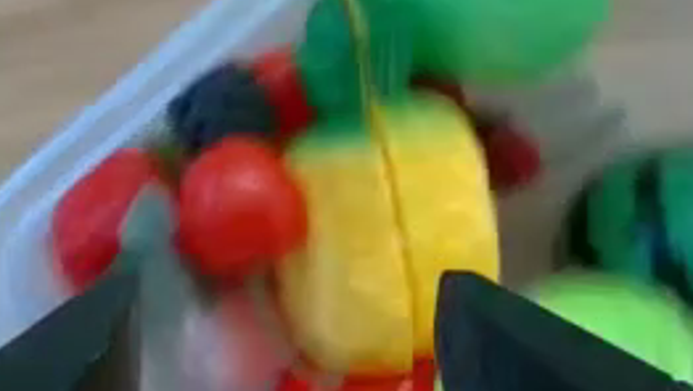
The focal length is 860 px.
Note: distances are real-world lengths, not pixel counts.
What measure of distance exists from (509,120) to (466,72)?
4.2 centimetres

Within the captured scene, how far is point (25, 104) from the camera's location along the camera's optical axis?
8.26 inches

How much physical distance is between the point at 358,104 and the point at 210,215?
0.038m

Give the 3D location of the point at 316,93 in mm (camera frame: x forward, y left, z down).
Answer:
(177, 7, -21)

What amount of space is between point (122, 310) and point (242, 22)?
0.134m

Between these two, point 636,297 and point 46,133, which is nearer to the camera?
point 636,297

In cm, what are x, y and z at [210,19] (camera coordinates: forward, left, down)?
(20.8, 3.4, -4.4)

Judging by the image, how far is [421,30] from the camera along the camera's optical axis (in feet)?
0.596

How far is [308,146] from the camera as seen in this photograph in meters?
0.171

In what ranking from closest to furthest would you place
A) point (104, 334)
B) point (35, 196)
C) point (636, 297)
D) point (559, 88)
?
point (104, 334) → point (636, 297) → point (35, 196) → point (559, 88)

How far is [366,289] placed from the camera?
6.89 inches

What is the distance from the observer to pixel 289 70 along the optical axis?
18.2 cm

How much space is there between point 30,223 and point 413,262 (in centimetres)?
10.0

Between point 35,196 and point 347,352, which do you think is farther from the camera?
point 35,196

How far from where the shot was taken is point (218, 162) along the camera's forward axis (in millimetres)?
163

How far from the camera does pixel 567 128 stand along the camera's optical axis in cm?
23.9

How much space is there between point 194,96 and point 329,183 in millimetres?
35

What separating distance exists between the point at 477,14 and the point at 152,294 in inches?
3.43

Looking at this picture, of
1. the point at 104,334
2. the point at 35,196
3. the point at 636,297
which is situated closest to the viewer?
the point at 104,334

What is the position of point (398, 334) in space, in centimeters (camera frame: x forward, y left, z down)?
(17.9, -1.0, 2.8)

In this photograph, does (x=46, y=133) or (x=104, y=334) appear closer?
(x=104, y=334)

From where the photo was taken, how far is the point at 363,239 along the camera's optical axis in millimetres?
172

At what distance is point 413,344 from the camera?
0.595ft
